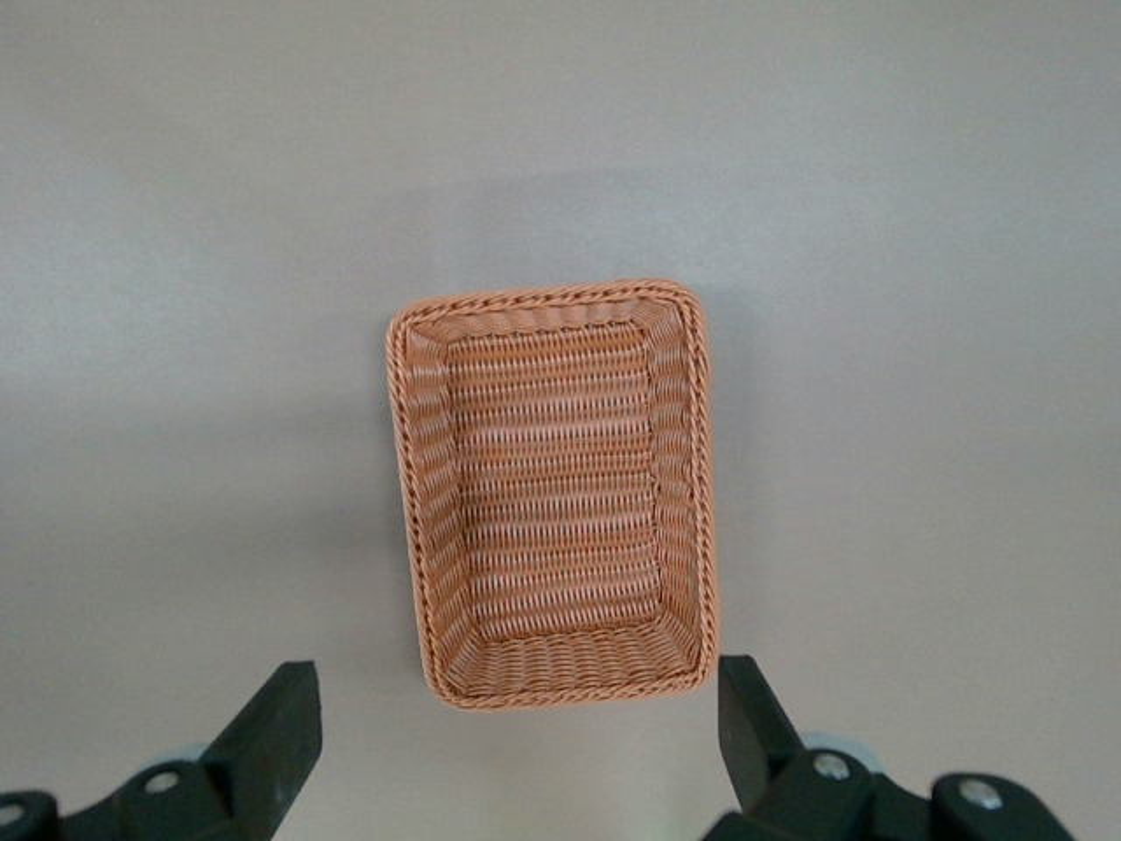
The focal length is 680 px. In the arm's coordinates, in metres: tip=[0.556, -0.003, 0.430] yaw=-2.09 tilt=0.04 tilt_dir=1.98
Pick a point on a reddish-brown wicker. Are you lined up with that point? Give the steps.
Reddish-brown wicker: pixel (550, 407)
Going straight down, the gripper lands at: (558, 421)
Error right in the picture ≈ -0.007 m
Error up in the picture ≈ 0.012 m
Picture right, in the arm's axes = (cos(yaw), sin(yaw)) = (cos(-2.09), sin(-2.09)) = (-0.496, -0.868)
Picture up, in the arm's axes = (-sin(yaw), cos(yaw)) = (0.868, -0.496)
Move = error right × picture right + error up × picture up = -0.007 × (-0.496, -0.868) + 0.012 × (0.868, -0.496) = (0.014, 0.000) m
Goal = tip + move = (0.556, -0.003) + (0.014, 0.000) = (0.570, -0.003) m
Distance to move = √(0.014² + 0.000²) = 0.014 m
Lined up (within 0.02 m)? 0.014 < 0.02, so yes
